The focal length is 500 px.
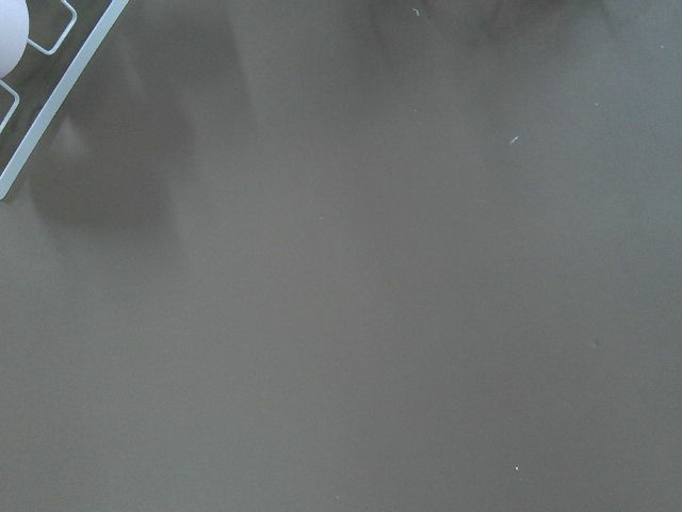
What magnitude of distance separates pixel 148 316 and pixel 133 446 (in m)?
0.099

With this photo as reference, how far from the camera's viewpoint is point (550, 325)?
1.223ft

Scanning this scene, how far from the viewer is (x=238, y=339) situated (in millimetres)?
384

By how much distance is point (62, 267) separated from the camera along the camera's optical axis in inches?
15.78

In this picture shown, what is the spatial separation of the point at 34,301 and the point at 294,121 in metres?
0.255

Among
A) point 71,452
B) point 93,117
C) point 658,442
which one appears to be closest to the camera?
point 658,442

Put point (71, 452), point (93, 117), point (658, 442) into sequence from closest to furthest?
point (658, 442) → point (71, 452) → point (93, 117)

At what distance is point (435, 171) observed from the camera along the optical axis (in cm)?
39.4

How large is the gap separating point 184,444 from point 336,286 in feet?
0.543

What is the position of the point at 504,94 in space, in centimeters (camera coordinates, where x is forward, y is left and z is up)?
(40.0, -13.1, 13.3)

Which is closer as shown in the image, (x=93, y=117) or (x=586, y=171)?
(x=586, y=171)

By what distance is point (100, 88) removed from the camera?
0.421m

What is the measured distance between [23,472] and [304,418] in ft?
0.727

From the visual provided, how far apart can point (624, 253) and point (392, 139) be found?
19.9 centimetres

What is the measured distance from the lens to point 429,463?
36.4 cm

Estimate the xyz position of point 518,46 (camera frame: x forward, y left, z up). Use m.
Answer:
(0.404, -0.144, 0.174)

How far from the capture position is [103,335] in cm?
39.1

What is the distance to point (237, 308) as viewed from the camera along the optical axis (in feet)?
1.273

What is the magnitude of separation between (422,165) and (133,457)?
12.48 inches

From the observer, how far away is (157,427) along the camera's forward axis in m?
0.379

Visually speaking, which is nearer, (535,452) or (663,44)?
(535,452)

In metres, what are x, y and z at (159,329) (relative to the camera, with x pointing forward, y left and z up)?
(0.389, 0.143, -0.055)

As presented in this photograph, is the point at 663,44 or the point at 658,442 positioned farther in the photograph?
the point at 663,44
